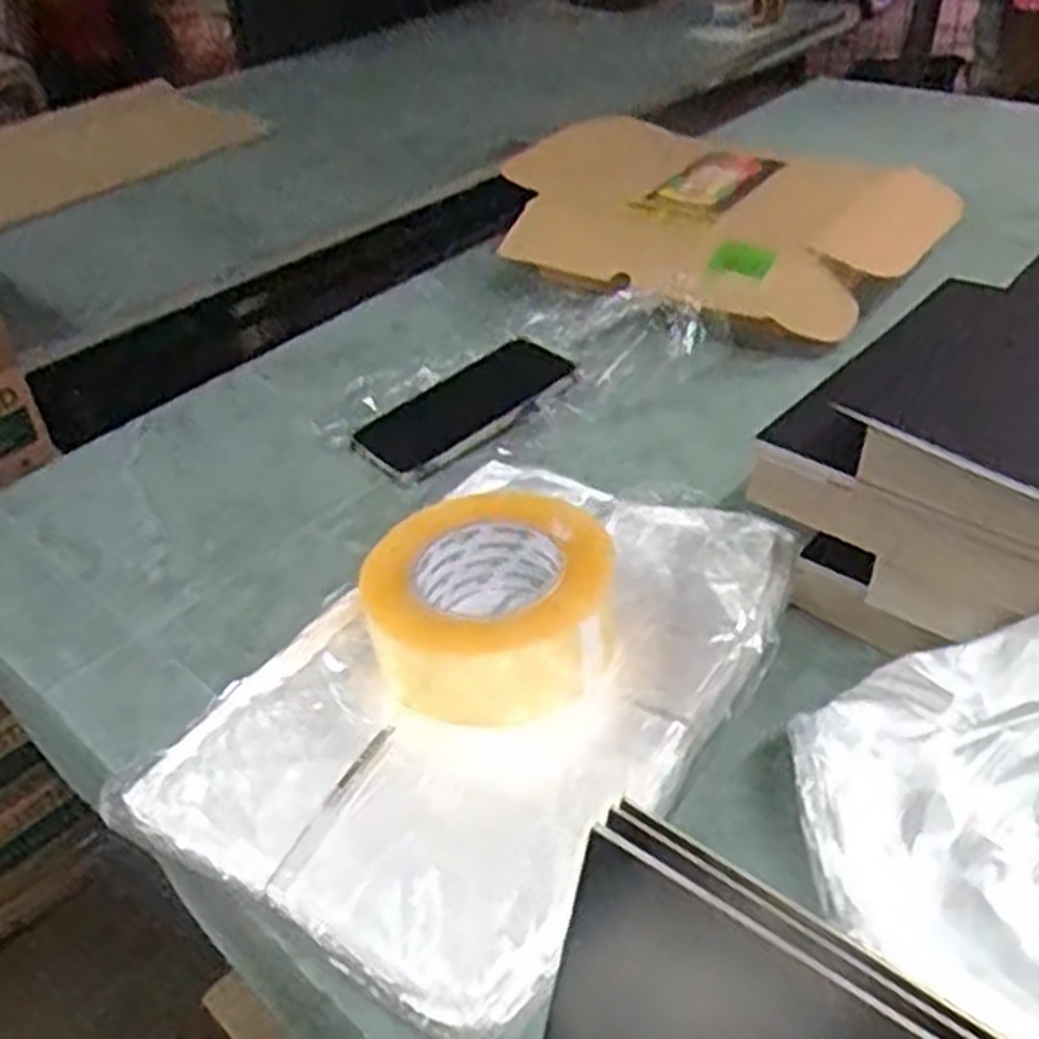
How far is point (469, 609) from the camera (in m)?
0.508
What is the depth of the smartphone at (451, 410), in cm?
76.2
